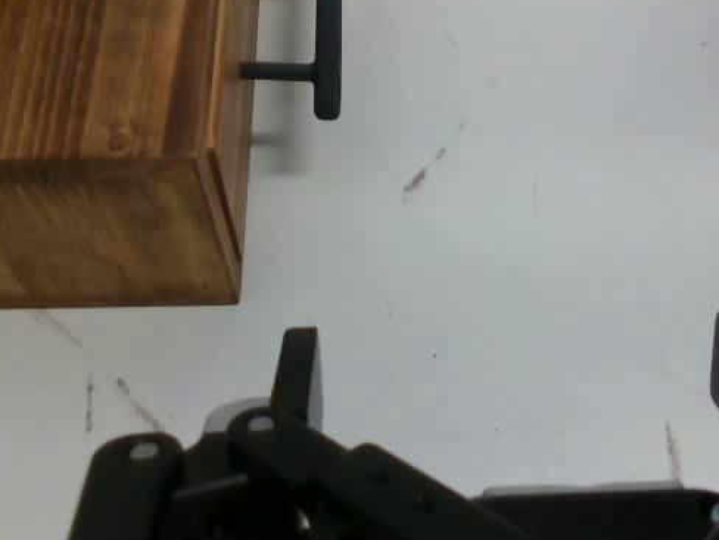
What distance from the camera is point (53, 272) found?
44.8 cm

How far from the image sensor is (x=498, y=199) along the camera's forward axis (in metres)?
0.518

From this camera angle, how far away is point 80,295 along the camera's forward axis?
470mm

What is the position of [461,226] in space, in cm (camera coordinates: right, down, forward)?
(5.9, -2.5, 50.9)

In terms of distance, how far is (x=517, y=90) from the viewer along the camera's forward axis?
557 millimetres

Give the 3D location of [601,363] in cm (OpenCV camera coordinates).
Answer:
(12.6, 4.9, 46.8)

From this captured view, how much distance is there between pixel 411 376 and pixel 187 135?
0.175 m

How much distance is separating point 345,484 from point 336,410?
34.2 centimetres

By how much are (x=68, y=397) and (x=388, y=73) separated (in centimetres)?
27.4

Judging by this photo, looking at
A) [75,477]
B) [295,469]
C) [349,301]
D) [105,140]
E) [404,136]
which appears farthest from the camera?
[404,136]

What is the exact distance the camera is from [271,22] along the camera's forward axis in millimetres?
586

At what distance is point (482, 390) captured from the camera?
46.0cm

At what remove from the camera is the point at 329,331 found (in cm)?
47.6

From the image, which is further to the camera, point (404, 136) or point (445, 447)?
point (404, 136)

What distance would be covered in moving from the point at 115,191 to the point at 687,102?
0.357 meters

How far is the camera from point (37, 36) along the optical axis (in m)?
0.400

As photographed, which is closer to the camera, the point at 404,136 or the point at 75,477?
the point at 75,477

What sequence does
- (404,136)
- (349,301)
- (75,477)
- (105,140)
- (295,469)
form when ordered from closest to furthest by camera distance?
1. (295,469)
2. (105,140)
3. (75,477)
4. (349,301)
5. (404,136)

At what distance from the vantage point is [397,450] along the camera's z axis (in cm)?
44.5

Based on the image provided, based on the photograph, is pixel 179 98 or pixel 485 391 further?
pixel 485 391

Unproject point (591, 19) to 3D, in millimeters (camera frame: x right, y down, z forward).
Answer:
(153, -166, 586)

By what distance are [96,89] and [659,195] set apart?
1.048ft
